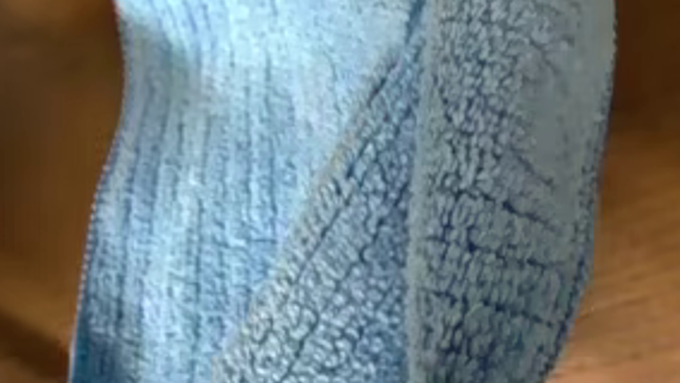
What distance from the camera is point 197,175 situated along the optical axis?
0.225m

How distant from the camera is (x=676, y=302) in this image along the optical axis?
0.179 m

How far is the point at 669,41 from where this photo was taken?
18.2 cm

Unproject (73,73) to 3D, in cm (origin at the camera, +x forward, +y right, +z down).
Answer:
(26.7, -8.7, -3.9)

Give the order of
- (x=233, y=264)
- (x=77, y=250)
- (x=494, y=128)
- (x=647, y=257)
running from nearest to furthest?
(x=494, y=128), (x=647, y=257), (x=233, y=264), (x=77, y=250)

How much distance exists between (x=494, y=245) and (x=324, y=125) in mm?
96

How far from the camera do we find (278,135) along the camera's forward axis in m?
0.210

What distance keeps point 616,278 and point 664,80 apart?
50 millimetres

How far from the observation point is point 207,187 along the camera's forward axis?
0.729ft

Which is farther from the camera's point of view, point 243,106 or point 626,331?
point 243,106

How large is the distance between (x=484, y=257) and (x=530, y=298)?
10mm

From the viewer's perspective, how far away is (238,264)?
213mm

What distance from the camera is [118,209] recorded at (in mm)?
243

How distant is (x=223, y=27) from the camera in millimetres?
222

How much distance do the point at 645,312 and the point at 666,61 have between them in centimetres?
6.2

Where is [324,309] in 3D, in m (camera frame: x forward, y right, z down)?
(0.136, -0.002, 0.020)

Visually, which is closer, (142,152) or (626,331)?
(626,331)

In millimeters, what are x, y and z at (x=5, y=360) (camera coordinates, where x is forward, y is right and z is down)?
(272, -109, 56)

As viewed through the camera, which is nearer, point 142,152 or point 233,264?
point 233,264

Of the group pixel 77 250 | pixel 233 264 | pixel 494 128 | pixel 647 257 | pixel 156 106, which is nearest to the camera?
pixel 494 128

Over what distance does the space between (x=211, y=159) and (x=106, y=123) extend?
0.055 m

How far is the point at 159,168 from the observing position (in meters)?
0.233

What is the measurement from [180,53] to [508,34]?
0.430 ft
